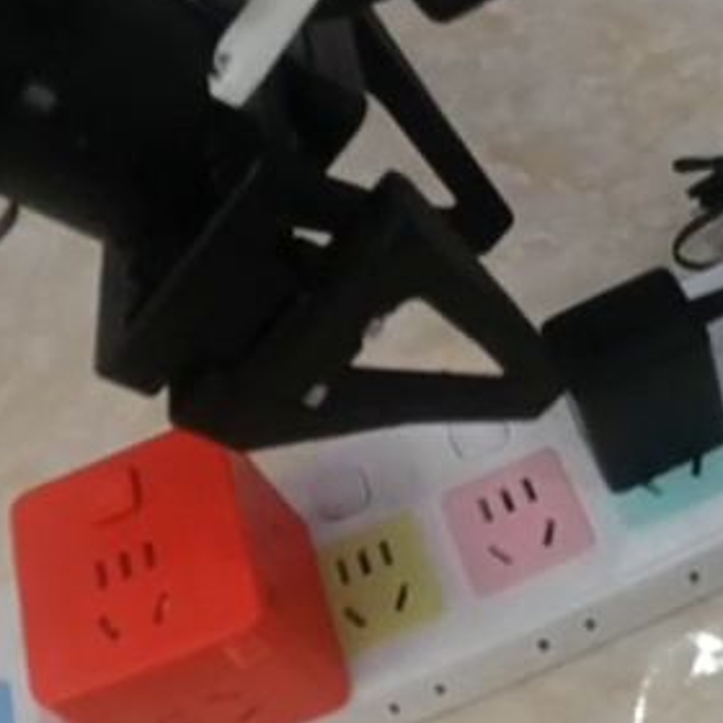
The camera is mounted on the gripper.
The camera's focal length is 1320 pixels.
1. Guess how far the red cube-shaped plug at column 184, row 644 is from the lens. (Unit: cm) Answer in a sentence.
The estimated depth of the red cube-shaped plug at column 184, row 644 from the camera is 28.0 centimeters.
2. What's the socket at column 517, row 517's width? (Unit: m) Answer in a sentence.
The socket at column 517, row 517 is approximately 0.034 meters in width.
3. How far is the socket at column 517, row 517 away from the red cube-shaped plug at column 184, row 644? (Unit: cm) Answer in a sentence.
From the socket at column 517, row 517 to the red cube-shaped plug at column 184, row 644 it is 9.8 centimeters.
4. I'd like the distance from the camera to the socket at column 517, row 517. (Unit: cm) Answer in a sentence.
The socket at column 517, row 517 appears at a camera distance of 33.5 centimeters.
